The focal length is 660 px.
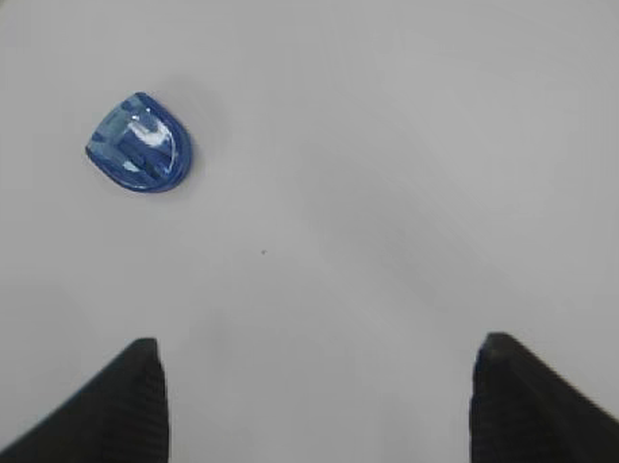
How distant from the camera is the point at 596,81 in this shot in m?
0.286

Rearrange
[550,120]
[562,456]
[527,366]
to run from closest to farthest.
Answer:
[562,456] → [527,366] → [550,120]

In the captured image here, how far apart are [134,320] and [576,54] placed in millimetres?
227

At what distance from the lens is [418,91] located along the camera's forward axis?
289 millimetres

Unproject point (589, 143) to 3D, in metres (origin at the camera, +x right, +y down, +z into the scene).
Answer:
(0.122, -0.038, 0.287)

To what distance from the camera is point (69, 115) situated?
29.6 centimetres

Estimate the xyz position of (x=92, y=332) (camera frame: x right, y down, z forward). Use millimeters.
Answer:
(-97, 45, 300)

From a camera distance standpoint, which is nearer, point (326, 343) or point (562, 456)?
point (562, 456)

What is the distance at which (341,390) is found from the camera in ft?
0.971

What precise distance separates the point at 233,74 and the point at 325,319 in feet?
0.380

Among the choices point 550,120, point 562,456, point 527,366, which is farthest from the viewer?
point 550,120

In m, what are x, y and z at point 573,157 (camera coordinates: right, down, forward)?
(0.115, -0.032, 0.288)

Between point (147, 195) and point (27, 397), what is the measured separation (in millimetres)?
105

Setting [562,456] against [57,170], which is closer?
[562,456]

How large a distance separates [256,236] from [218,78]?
0.072 metres

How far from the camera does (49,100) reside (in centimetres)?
29.6

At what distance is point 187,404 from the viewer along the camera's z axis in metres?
0.299

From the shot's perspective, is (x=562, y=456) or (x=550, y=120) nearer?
(x=562, y=456)

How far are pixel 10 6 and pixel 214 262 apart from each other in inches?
5.69

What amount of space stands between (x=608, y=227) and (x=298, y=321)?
14.2cm

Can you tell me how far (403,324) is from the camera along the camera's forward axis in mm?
293

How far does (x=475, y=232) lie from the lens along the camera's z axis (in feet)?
0.953

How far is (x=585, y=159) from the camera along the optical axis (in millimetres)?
287
